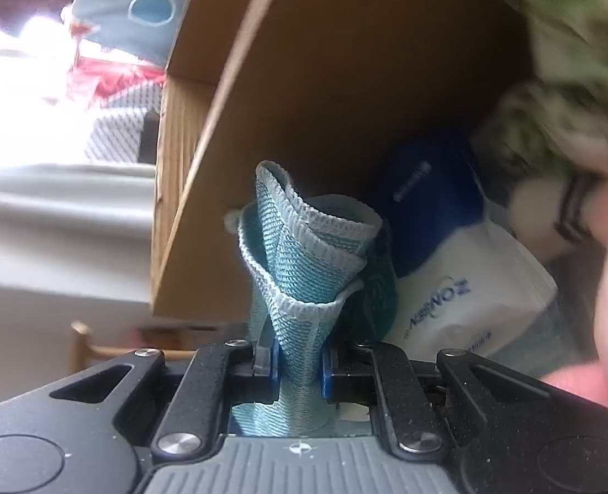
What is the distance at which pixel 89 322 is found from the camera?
4.133ft

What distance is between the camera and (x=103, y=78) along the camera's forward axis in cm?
178.6

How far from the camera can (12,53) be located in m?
1.760

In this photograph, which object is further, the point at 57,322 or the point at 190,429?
the point at 57,322

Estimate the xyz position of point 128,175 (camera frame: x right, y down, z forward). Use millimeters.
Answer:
(-543, -216, 1180)

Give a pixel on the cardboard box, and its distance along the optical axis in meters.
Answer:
[358,42], 0.115 meters

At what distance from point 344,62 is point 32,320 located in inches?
57.31

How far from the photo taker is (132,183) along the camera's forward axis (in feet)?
3.857

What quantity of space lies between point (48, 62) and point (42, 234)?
1495mm

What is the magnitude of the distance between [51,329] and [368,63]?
1525 mm

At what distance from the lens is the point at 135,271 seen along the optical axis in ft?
3.854

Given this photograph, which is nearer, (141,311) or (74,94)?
(141,311)

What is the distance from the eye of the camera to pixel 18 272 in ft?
3.286

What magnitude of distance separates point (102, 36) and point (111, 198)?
1053mm

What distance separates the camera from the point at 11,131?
5.786ft

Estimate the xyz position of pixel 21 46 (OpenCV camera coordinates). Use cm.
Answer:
(-165.2, -114.1, 177.1)

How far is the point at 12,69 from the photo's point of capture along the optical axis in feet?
5.903

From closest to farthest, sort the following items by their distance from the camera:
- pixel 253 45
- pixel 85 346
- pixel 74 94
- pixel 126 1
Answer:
pixel 253 45
pixel 85 346
pixel 126 1
pixel 74 94

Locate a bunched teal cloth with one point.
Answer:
(304, 258)
